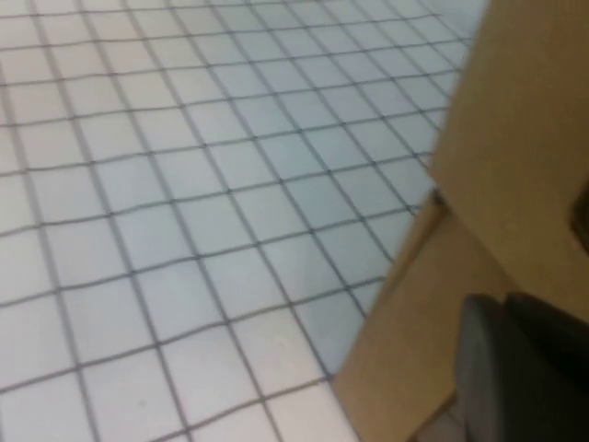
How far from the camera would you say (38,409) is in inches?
10.45

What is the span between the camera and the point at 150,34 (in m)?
0.50

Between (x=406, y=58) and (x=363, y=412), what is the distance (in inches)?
15.48

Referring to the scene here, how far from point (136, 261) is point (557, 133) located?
254 mm

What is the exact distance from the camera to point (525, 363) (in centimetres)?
7.2

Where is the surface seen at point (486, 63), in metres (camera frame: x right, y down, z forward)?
(0.051, -0.042, 0.144)

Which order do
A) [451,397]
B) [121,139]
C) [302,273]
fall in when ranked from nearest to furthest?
[451,397], [302,273], [121,139]

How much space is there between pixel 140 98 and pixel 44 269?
17.3 centimetres

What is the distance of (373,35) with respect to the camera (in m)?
0.57

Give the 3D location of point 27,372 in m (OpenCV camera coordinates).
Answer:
(-0.128, 0.072, 0.276)

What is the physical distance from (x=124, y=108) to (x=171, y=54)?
0.09 meters

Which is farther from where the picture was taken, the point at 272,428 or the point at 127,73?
the point at 127,73

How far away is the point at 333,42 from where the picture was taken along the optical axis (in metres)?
0.55

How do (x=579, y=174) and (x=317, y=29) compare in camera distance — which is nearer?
(x=579, y=174)

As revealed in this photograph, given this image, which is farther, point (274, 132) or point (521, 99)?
point (274, 132)

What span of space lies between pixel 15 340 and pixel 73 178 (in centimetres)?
12.2

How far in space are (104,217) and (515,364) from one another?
12.35 inches

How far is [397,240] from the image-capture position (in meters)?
0.38

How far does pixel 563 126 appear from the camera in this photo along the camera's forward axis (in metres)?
0.13

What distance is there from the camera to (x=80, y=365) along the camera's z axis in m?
0.28

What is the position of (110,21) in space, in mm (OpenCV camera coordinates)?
(-159, -186, 506)

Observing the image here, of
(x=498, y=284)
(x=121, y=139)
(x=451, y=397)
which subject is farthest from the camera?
(x=121, y=139)

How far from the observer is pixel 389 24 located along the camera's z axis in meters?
0.60
